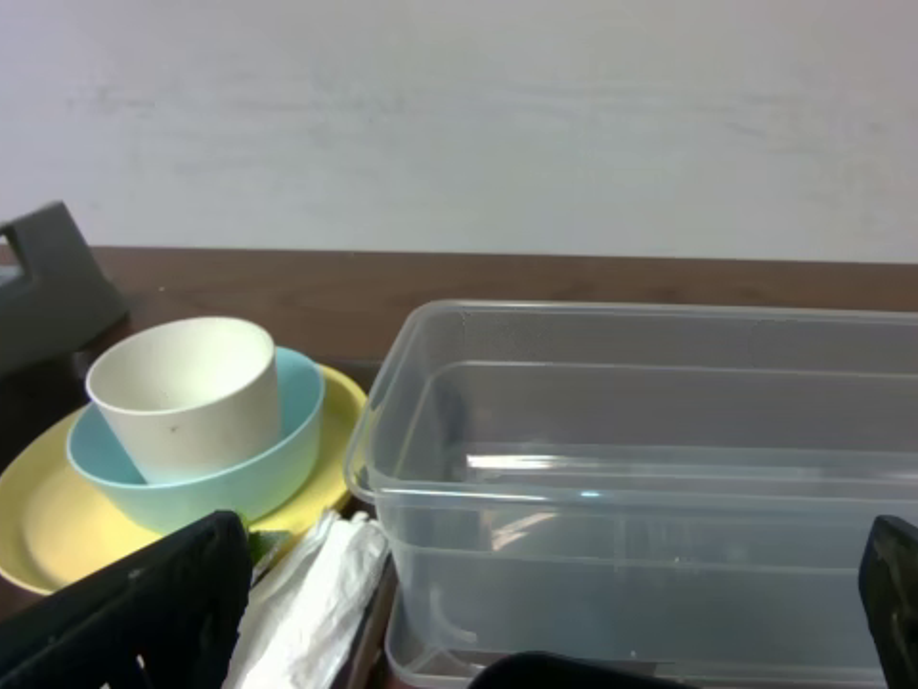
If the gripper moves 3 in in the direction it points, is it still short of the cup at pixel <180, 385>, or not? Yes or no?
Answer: yes
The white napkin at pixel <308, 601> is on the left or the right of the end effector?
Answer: left
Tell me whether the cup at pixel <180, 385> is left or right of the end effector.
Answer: left
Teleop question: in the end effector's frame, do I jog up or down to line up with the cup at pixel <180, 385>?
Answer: down
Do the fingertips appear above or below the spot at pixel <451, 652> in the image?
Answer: above
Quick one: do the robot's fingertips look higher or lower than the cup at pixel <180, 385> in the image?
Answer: lower
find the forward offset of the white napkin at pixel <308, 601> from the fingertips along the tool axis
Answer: 111 mm
